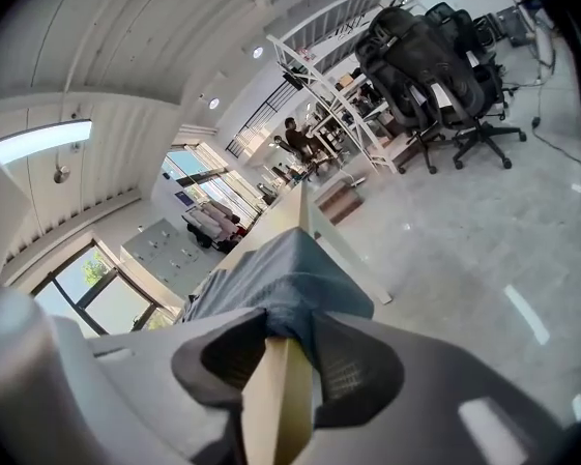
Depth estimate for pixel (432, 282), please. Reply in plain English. It's about 2.0 feet away.
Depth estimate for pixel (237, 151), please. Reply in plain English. It's about 19.9 feet away.
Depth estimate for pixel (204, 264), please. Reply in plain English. It's about 7.6 feet away.
